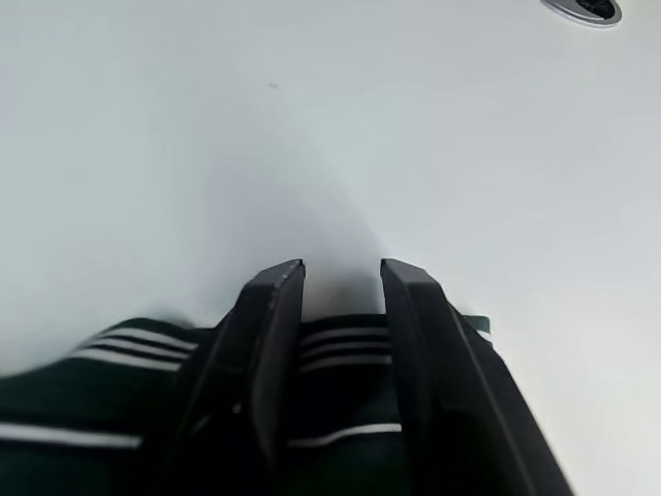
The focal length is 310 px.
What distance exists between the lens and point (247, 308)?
6.7 centimetres

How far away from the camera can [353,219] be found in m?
0.119

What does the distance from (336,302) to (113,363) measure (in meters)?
0.074

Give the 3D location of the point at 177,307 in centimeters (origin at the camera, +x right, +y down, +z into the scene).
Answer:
(-5.1, 1.4, 10.3)

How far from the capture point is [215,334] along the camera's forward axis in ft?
0.207

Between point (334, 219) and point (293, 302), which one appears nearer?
point (293, 302)

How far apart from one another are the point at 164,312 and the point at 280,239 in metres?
0.045

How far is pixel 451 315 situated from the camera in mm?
65

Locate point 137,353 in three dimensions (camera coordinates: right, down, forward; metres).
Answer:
(-0.062, 0.029, 0.100)

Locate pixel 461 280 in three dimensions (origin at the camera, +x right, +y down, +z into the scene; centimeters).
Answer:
(4.5, 0.6, 11.1)

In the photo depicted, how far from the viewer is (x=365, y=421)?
81 millimetres

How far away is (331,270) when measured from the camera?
0.361 ft

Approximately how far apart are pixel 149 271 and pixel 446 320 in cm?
9.7

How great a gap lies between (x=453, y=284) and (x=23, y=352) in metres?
0.151

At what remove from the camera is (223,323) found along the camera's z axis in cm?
6.6

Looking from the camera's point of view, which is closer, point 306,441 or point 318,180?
point 306,441

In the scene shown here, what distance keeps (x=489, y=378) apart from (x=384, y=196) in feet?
0.268

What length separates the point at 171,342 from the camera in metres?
0.100

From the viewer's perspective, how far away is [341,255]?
11.3 cm

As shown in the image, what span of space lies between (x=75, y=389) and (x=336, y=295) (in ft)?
0.289

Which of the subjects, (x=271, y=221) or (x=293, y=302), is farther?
(x=271, y=221)
